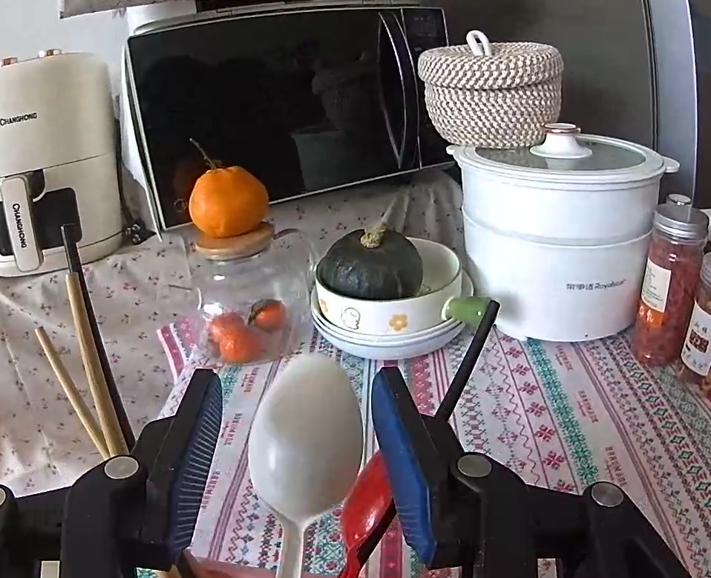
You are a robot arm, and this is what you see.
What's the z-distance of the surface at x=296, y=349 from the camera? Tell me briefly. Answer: The range from the camera to the surface at x=296, y=349 is 47.8 centimetres.
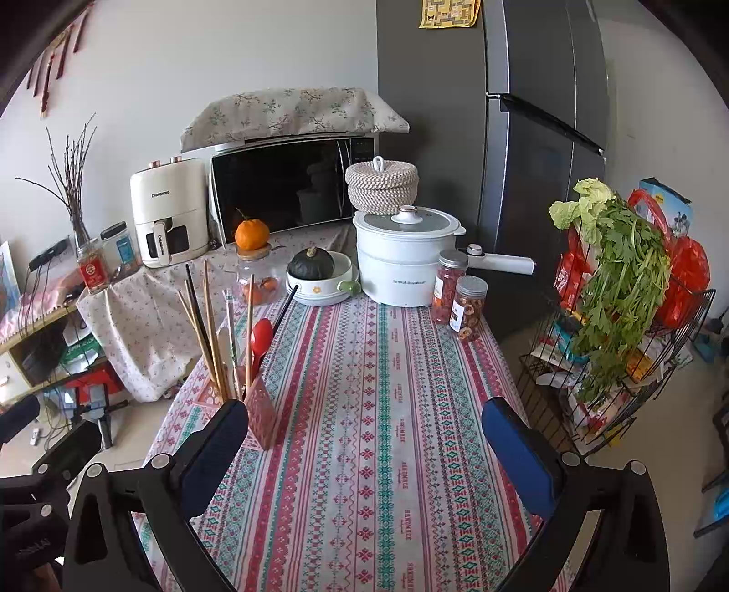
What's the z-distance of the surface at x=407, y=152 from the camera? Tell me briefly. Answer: The range from the camera to the surface at x=407, y=152 is 82.8 centimetres.
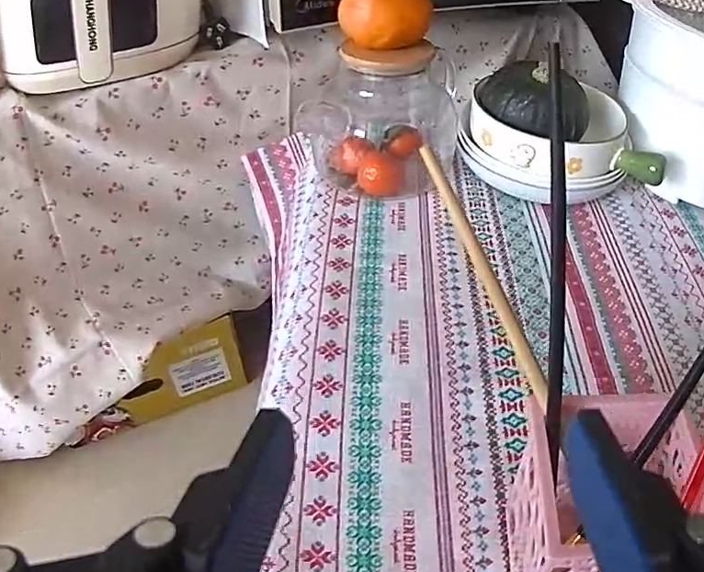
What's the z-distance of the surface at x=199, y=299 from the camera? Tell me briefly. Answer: The range from the camera to the surface at x=199, y=299 is 66.0 centimetres.
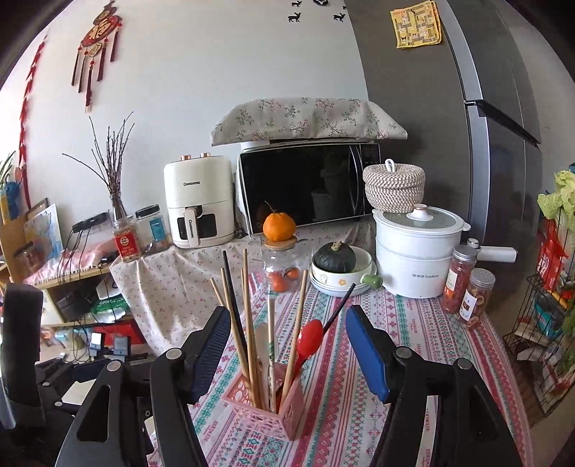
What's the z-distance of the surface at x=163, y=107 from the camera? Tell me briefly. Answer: The range from the camera to the surface at x=163, y=107 is 73.4 centimetres.
